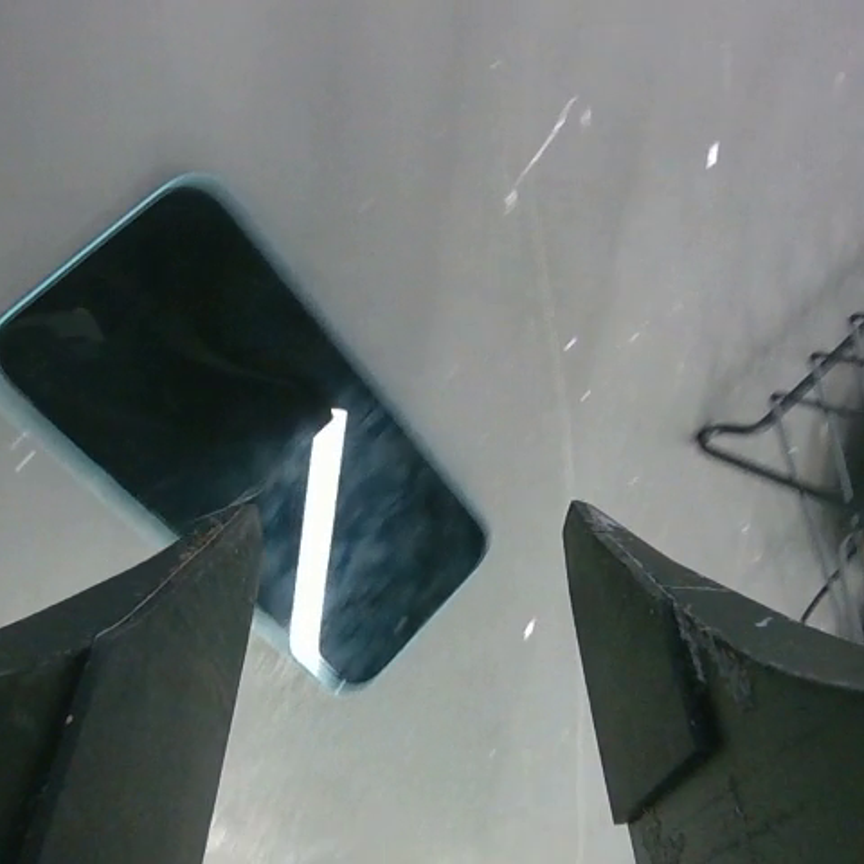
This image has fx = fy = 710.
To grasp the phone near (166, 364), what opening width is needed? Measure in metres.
0.071 metres
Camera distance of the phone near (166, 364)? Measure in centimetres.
17.6 centimetres
